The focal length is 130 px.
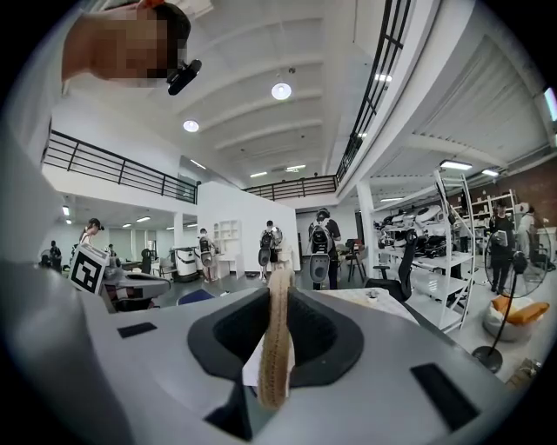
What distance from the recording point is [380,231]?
83.71 inches

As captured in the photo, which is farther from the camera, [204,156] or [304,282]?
[204,156]

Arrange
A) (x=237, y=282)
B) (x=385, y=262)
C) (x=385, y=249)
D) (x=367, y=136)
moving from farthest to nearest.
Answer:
(x=237, y=282) > (x=385, y=262) > (x=385, y=249) > (x=367, y=136)

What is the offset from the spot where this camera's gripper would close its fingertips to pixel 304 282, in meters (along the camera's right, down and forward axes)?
(0.617, 1.397, 3.009)

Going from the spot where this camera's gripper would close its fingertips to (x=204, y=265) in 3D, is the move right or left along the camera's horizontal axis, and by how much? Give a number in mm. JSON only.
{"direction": "left", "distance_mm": 2149}

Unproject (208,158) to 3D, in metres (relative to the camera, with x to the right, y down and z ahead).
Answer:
(-3.477, -3.207, 5.602)

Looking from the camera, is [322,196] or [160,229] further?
[160,229]

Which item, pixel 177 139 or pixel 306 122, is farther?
pixel 306 122

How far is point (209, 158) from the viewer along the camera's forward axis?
5651 mm

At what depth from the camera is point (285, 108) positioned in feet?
13.502

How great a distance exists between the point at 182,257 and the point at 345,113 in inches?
303.86

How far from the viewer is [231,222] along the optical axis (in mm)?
4181

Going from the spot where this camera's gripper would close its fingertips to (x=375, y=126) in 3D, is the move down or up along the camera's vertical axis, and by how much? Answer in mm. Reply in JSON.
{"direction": "up", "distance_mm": 1520}

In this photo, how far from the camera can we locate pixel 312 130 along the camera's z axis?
5257mm

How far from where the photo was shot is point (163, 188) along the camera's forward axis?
3.465 m

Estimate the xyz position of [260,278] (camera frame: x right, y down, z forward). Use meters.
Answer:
(-0.545, 1.562, 3.601)

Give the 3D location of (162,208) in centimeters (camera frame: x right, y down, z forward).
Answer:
(-371.7, -50.8, 335.6)

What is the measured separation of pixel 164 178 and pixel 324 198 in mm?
5968

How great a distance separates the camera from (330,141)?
4.710 m

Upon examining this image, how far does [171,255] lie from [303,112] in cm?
696.1

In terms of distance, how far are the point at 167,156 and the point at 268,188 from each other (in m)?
4.292

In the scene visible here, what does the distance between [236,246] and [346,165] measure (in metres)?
4.453

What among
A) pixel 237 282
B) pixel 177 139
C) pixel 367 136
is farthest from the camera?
pixel 177 139

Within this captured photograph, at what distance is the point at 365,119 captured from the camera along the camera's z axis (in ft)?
6.841

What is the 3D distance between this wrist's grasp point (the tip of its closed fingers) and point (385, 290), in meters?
1.129

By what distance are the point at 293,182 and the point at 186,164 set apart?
545.7cm

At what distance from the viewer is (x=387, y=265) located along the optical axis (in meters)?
2.446
